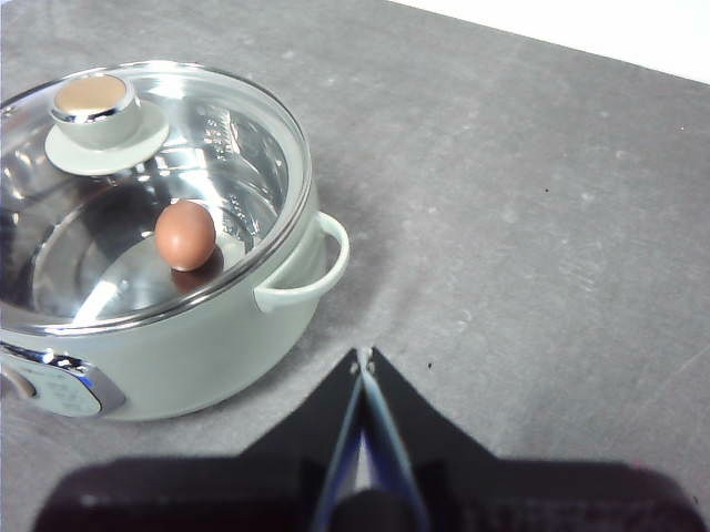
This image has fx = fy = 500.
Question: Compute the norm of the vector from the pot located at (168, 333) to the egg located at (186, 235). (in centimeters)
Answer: A string stretched from the pot located at (168, 333) to the egg located at (186, 235) would measure 11.2 centimetres.

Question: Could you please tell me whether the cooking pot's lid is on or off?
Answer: The lid is on

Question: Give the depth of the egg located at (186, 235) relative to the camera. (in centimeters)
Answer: The photo places the egg located at (186, 235) at a depth of 36.0 centimetres.

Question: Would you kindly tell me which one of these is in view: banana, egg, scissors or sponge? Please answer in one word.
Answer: Egg

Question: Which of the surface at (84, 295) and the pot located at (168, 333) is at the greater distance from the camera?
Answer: Comparing how far the surface at (84, 295) and the pot located at (168, 333) are from the camera, the farther is the surface at (84, 295).

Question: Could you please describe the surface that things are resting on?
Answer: A grey, mottled flat surface

